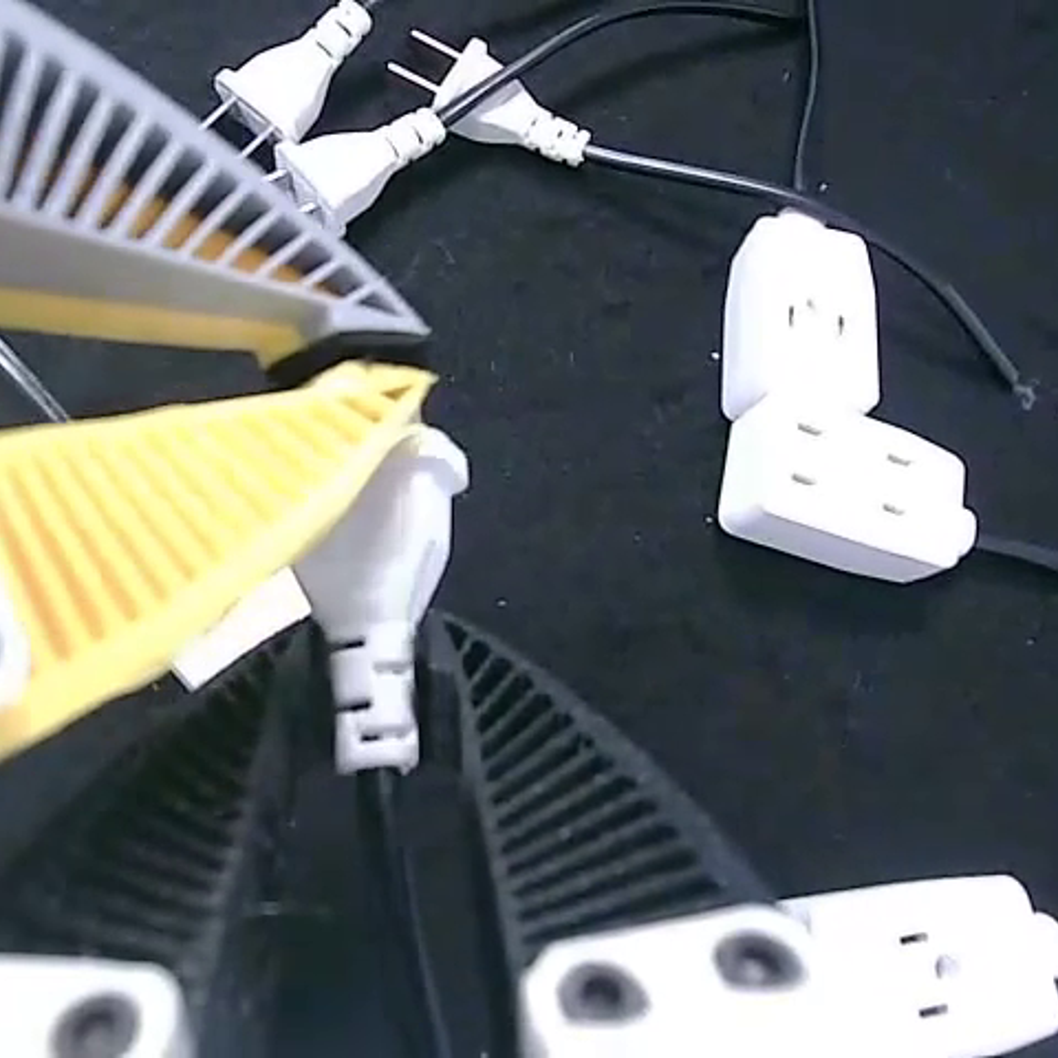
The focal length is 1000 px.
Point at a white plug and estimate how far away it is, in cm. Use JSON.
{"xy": [281, 87], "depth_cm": 23.6}
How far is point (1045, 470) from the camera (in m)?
0.247
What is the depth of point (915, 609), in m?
0.228
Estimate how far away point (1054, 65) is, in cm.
30.1
